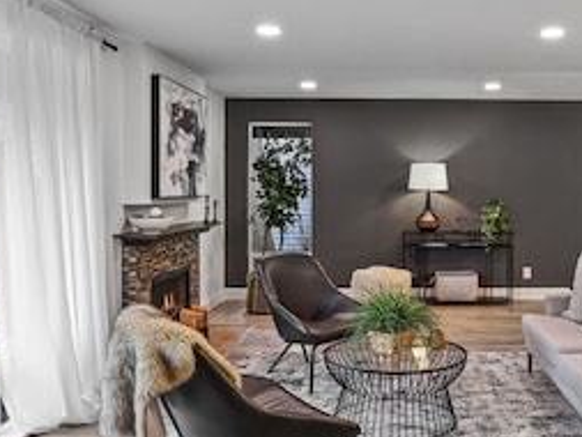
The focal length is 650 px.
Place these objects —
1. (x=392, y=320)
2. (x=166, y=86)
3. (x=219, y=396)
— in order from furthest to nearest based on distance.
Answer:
(x=166, y=86), (x=392, y=320), (x=219, y=396)

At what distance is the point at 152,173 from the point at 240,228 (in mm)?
2717

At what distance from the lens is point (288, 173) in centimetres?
754

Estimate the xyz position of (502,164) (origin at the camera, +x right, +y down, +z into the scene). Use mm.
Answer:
(2480, -633, 7313)

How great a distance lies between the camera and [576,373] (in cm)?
309

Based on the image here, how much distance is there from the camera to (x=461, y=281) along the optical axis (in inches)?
274

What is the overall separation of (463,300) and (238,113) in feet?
11.0

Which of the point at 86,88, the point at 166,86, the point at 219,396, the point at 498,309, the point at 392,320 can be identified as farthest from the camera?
the point at 498,309

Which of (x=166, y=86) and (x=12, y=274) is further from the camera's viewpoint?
(x=166, y=86)

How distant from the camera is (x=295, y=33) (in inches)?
171

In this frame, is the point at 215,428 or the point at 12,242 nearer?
the point at 215,428

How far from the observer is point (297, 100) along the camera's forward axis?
766 cm

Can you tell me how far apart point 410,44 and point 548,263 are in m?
3.87

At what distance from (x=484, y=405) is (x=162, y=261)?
262 cm

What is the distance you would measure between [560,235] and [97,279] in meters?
5.21

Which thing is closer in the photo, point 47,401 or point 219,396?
point 219,396

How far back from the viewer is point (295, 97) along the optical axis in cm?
762

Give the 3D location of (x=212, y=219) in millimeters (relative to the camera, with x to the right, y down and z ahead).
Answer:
(-768, 6, 7163)

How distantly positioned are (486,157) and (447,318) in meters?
2.06

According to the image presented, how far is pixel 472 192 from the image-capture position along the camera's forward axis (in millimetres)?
7378

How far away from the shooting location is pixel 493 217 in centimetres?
701

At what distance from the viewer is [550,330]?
393 cm

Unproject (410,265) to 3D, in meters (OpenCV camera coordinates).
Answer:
(1.40, 0.54, 7.44)
